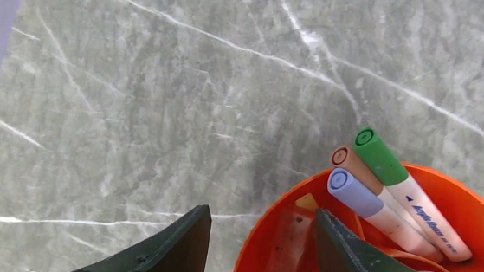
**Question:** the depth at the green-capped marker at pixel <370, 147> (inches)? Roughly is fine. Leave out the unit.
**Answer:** 6

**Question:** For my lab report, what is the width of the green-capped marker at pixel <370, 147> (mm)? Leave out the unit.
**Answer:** 12

